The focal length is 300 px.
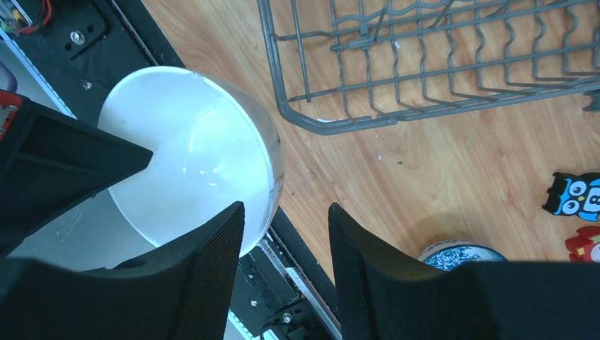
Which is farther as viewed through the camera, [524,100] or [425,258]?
[425,258]

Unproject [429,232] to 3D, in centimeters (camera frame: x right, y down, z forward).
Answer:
(16.9, 8.2, 38.8)

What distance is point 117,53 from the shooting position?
343 mm

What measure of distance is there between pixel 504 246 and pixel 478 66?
0.230 m

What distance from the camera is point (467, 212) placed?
14.81 inches

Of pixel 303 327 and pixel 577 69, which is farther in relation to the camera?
pixel 303 327

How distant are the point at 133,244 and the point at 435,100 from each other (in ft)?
1.392

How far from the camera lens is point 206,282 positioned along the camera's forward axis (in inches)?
3.46

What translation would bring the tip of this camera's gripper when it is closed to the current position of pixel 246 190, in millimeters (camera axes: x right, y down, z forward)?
(-29, -4, 61)

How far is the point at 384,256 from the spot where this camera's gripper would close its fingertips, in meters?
0.073

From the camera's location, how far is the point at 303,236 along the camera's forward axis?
40.0 centimetres

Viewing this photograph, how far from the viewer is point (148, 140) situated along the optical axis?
20.3 cm

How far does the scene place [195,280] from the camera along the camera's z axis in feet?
0.258

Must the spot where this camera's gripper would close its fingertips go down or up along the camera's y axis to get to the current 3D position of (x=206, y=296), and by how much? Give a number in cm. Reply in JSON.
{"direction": "down", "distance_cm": 1.8}

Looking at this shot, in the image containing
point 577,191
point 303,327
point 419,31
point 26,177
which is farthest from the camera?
point 303,327

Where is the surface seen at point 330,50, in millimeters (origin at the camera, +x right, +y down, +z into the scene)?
(36, -128, 331)

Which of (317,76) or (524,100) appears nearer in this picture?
(524,100)

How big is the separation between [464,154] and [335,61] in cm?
18.5

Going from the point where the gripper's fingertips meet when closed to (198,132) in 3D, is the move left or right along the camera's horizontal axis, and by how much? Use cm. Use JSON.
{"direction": "left", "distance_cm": 6.4}

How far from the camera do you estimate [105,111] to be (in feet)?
0.576

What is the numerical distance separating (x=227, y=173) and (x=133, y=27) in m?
0.244

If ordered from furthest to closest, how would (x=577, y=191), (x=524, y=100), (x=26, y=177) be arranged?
1. (x=577, y=191)
2. (x=524, y=100)
3. (x=26, y=177)

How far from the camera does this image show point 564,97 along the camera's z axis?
33.0cm

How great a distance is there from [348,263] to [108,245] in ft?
1.435

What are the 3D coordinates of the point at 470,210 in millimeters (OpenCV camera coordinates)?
(214, 52, 375)

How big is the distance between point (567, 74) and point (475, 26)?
0.115 m

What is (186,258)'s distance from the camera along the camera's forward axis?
3.09 inches
